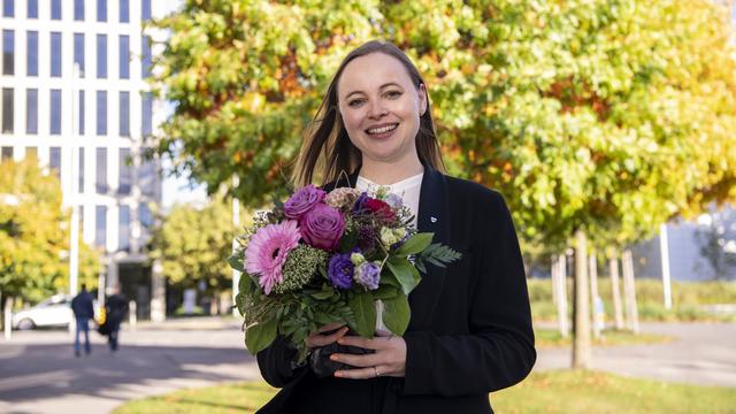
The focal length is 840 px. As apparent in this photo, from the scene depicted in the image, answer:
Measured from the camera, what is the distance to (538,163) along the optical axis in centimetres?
942

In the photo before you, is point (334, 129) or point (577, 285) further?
point (577, 285)

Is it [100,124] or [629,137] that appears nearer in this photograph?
[629,137]

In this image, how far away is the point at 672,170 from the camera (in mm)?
10430

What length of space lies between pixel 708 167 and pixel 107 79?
40.7 metres

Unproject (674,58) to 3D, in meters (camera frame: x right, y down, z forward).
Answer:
(3.84, -1.87, 10.51)

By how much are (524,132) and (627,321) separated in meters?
24.4

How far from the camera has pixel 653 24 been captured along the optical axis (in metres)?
10.9

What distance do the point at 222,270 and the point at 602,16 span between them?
126 feet

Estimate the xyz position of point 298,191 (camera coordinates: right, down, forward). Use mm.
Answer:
(-177, -39, 2133)

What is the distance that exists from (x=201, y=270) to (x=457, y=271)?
47.0 metres

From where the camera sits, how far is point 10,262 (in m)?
37.5

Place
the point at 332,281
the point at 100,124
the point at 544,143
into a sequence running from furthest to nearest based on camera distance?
1. the point at 100,124
2. the point at 544,143
3. the point at 332,281

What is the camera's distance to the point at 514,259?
7.54 feet

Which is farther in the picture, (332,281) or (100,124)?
(100,124)

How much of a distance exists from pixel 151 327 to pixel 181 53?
103 ft

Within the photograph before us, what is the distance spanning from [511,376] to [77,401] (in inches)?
420

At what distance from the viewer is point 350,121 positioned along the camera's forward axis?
95.0 inches

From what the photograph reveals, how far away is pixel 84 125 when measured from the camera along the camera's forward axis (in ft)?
159

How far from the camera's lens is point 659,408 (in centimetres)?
1071

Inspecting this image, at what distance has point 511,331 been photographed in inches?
87.9

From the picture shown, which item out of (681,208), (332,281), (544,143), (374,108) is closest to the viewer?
(332,281)

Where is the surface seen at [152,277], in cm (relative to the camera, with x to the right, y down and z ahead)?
(-1343, 440, 5222)
